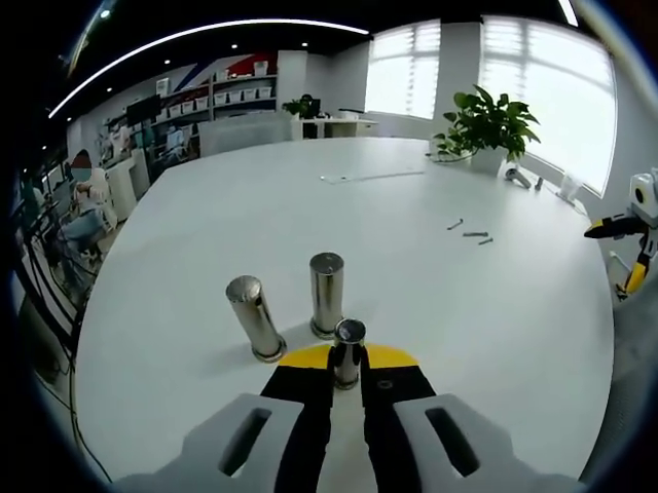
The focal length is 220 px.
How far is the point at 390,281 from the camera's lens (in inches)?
7.99

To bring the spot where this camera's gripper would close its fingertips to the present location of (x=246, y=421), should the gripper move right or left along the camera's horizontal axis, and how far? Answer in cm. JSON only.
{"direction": "left", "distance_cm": 3.5}

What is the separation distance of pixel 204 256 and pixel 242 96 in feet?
16.233

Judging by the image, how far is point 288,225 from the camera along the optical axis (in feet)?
0.905

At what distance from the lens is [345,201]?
13.49 inches

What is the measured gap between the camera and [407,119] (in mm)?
2797

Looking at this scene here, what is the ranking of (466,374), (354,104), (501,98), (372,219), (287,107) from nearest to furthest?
(466,374)
(372,219)
(501,98)
(287,107)
(354,104)

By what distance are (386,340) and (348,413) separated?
2.48 inches

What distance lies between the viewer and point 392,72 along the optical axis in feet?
8.815

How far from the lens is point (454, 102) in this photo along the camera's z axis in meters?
0.673

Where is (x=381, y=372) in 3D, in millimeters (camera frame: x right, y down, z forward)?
(16, 52, 82)

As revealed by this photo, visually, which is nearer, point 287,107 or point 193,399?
point 193,399

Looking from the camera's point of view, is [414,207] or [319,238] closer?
[319,238]

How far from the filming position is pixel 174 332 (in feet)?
0.442

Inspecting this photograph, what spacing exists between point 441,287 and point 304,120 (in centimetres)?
314.8

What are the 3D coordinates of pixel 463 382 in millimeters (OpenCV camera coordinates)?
(86, 95, 119)

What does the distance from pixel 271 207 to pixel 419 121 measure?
3190 mm

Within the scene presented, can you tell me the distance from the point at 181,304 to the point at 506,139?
0.974 m

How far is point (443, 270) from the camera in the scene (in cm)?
21.9

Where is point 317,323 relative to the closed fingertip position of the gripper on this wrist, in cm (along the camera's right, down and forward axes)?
(-2.2, -0.7, 3.4)

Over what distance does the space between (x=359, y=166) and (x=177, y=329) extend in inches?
19.82

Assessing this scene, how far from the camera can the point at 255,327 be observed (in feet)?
0.371

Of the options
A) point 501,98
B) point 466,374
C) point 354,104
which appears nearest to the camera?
point 466,374

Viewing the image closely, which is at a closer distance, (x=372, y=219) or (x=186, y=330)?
(x=186, y=330)

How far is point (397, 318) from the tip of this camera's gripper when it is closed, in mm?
66

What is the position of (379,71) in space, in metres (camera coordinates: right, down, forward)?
(0.649, -3.226, 2.881)

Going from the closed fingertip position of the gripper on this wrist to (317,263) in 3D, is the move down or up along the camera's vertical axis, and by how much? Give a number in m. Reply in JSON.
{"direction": "up", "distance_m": 0.052}
